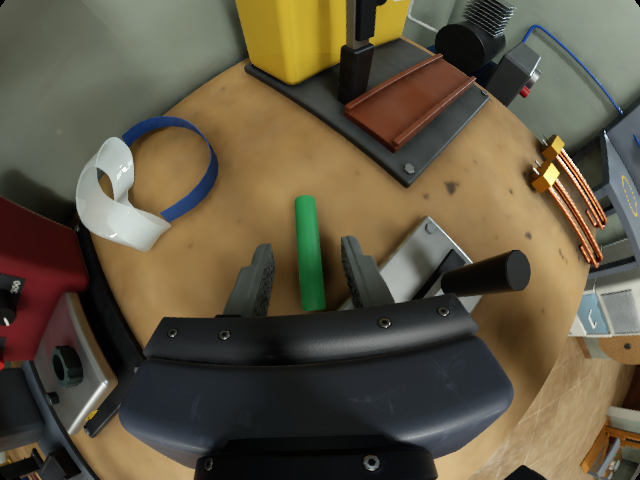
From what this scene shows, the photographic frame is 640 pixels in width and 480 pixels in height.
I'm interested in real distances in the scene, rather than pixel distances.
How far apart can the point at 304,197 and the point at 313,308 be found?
9.6 centimetres

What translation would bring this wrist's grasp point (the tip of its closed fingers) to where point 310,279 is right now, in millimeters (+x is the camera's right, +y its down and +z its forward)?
(1, 23, 27)

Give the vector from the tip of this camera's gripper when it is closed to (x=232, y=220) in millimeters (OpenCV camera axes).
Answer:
(-78, -28, 61)

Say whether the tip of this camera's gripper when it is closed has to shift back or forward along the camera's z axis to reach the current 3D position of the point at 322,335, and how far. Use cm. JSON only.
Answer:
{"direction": "back", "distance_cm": 9.7}

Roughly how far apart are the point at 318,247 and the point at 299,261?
2.0 cm

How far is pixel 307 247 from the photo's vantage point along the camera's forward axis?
19.7 cm

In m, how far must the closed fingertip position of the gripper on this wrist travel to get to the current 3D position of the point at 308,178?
0.101

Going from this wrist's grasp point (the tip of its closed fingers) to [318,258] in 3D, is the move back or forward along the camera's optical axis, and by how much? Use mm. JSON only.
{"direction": "forward", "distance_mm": 35}

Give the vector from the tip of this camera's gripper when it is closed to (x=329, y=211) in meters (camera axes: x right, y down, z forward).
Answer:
(0.018, -0.036, 0.063)

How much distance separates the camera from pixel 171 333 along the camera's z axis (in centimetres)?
6.7

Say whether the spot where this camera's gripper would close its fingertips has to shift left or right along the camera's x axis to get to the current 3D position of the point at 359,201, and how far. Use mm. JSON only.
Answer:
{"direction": "right", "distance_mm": 47}

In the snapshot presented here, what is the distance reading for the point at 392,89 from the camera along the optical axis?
241mm

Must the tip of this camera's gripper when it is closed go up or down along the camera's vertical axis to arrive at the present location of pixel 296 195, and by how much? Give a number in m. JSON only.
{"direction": "up", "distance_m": 0.052}

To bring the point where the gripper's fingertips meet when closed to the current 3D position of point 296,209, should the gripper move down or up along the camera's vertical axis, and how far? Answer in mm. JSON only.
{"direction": "up", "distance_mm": 36}

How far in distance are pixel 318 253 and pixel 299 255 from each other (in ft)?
0.053

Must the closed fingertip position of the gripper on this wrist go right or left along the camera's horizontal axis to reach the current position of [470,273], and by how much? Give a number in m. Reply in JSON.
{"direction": "right", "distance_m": 0.100}

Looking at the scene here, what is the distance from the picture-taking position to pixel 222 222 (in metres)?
0.224

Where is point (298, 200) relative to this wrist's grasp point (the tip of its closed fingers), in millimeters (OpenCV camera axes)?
(-10, -44, 46)

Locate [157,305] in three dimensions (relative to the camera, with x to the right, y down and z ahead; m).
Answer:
(-0.169, 0.068, 0.202)

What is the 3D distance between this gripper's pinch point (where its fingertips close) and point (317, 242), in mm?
40
